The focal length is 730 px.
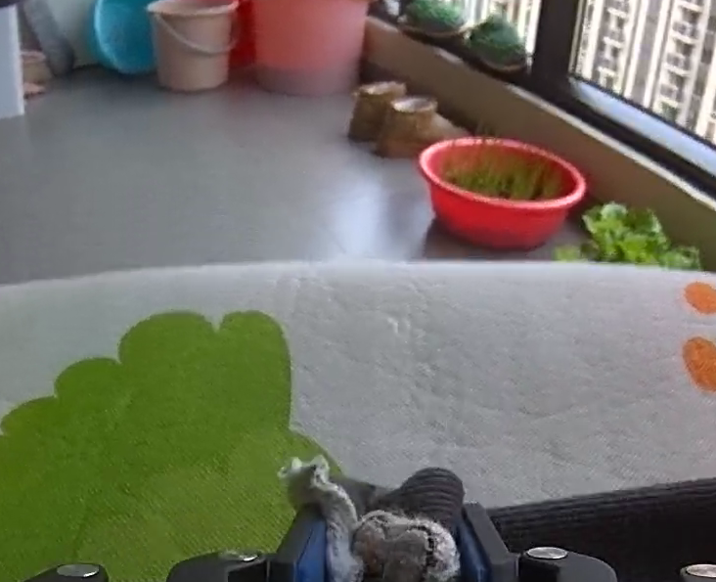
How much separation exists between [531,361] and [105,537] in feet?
0.539

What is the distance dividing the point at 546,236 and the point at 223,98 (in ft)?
3.926

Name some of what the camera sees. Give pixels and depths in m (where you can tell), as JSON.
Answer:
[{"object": "cartoon blanket", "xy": [482, 366], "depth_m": 0.269}, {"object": "red basin", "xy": [503, 188]}]

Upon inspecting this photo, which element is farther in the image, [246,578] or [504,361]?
[504,361]

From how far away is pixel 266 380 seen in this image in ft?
0.846

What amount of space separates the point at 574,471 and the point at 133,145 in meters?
1.779

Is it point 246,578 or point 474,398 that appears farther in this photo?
point 474,398

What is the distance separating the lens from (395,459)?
233 mm

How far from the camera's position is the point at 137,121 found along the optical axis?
197.7cm

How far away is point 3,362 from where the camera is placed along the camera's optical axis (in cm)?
26.4

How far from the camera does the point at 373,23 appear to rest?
2.179m

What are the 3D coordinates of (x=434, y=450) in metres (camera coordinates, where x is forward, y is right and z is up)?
(0.238, 0.025, -0.052)

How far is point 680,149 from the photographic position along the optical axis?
1.357 metres

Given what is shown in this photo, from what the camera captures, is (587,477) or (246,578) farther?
(587,477)

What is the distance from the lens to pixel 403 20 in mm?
2104

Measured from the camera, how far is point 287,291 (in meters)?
0.299

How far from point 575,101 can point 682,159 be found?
337mm

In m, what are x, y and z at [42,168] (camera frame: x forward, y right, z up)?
(1.704, -0.785, 0.315)
